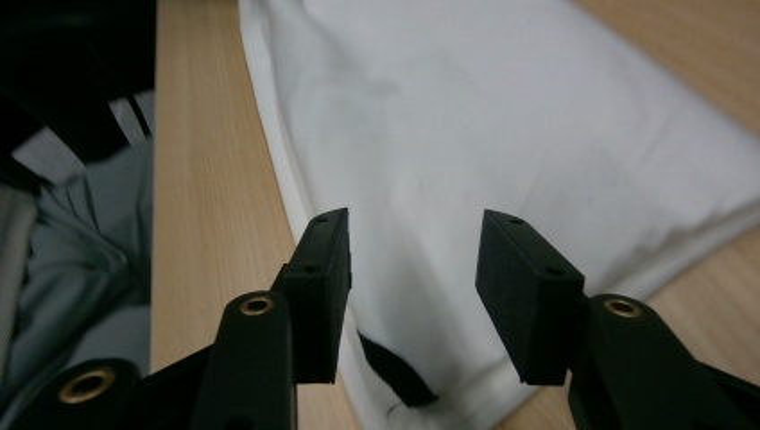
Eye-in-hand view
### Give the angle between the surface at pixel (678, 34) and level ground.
Approx. 0°.

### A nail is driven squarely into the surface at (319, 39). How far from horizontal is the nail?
Approx. 89°.

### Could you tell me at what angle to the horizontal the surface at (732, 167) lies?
Approx. 23°.

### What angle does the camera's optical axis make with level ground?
Approx. 54°.

